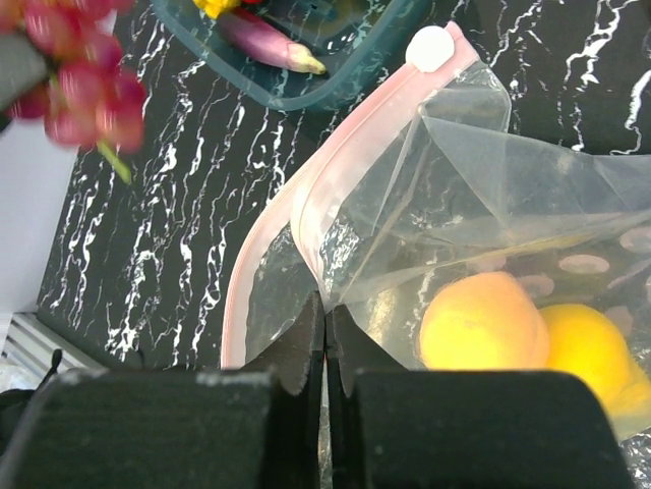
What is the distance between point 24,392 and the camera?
1.522 feet

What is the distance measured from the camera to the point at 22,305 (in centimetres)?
71.0

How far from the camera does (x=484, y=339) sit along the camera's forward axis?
0.23 metres

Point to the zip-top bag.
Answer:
[488, 195]

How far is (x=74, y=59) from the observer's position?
0.16 meters

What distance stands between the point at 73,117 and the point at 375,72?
32.4 centimetres

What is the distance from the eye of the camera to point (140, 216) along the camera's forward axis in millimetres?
572

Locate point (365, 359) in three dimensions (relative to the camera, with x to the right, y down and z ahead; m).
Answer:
(0.008, 0.023, 0.085)

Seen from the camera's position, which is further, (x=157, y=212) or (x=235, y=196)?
(x=157, y=212)

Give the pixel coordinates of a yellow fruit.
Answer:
(590, 347)

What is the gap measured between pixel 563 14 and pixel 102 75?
0.37 meters

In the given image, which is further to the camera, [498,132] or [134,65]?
[134,65]

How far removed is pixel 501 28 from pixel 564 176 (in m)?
0.15

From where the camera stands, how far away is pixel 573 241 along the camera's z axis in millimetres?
307

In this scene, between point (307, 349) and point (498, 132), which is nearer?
point (307, 349)

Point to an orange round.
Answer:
(478,321)

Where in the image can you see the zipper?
(346, 133)

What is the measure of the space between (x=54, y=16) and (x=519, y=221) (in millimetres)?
313

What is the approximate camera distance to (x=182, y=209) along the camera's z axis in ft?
1.75

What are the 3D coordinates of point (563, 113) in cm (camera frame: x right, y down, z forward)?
(19.6, -11.4, 33.2)

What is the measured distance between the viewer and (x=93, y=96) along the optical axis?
16.5cm
